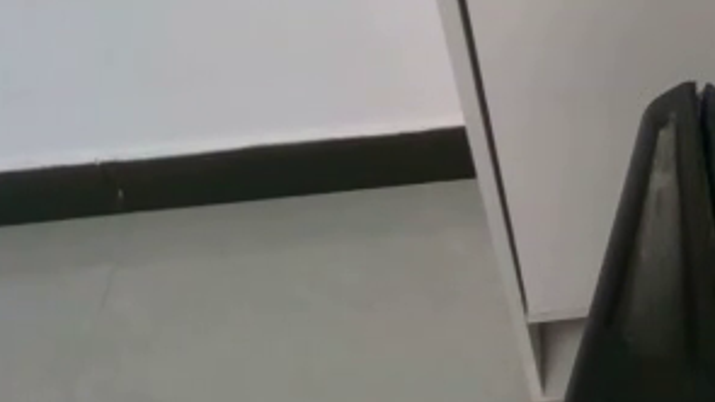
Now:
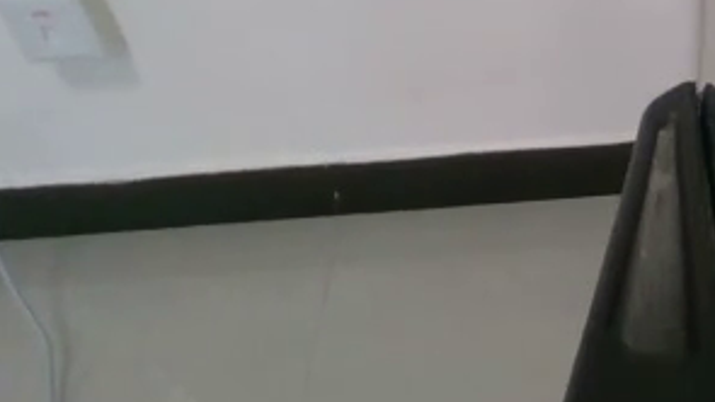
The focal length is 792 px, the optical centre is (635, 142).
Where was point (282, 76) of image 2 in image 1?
[19, 72]
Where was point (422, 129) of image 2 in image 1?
[195, 123]
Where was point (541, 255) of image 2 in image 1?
[335, 254]
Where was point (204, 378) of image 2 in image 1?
out of view
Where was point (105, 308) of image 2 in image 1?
out of view
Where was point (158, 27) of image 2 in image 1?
out of view
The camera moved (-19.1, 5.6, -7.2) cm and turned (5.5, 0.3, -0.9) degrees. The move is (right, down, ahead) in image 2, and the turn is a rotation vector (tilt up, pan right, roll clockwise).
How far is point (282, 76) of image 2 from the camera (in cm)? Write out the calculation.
Match in image 1: (19, 72)
Lens distortion: too large to triangulate
Depth ≈ 71.8 cm
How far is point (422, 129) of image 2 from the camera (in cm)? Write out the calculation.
Match in image 1: (195, 123)
Lens distortion: small
Corrected for the turn = (195, 123) rotated by (-5.5, -0.3, 0.9) degrees = (188, 192)
Disparity in x = 188 - 422 = -234 px
Pixels from centre = 188 - 635 = -447 px
Depth = (focal length * move right - pixels from centre * move ahead) / disparity = (792 * (-19.1) - (-447) * (-7.2)) / (-234) = (-15127.2 - 3218.4) / (-234) = -18345.6 / (-234) = 78.4 cm
